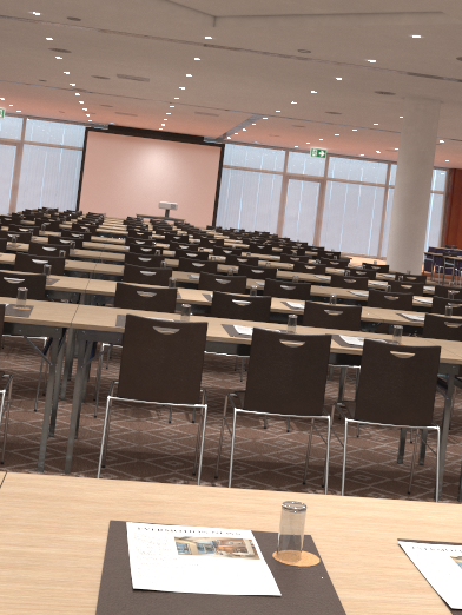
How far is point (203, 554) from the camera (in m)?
2.172
